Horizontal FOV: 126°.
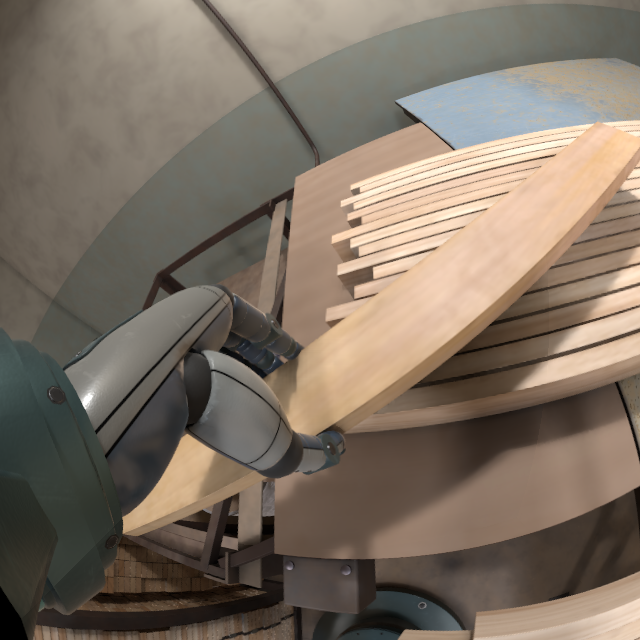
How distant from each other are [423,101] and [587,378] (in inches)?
31.86

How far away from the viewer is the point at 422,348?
147 millimetres

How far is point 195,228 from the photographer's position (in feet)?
3.93

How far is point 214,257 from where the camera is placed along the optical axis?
1.34 meters

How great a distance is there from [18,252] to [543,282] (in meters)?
2.37

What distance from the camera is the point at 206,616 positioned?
430mm

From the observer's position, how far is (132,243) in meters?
1.22

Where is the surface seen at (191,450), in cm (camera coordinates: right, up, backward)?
(-9.8, -9.9, -19.2)

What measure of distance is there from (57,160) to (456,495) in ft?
5.44

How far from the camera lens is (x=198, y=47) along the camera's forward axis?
592mm

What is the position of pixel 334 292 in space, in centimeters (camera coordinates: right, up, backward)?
(1.9, 3.6, -37.6)

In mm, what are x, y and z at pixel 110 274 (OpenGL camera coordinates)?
(-1212, 263, -1373)

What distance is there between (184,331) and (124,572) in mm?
879

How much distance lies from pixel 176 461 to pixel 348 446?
0.505 feet

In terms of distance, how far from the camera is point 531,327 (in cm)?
17.4

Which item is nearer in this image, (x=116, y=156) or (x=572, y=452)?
(x=572, y=452)

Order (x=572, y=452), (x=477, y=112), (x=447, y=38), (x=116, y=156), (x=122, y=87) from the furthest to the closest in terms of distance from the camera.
(x=116, y=156), (x=122, y=87), (x=447, y=38), (x=477, y=112), (x=572, y=452)

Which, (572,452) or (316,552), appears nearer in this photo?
(572,452)

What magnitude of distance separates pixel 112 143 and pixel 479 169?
126.6 centimetres

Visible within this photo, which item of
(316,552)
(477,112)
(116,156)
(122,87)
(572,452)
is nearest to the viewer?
(572,452)

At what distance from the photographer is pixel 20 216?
3.088ft

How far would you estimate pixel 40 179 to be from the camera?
32.50 inches

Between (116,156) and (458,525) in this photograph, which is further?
(116,156)
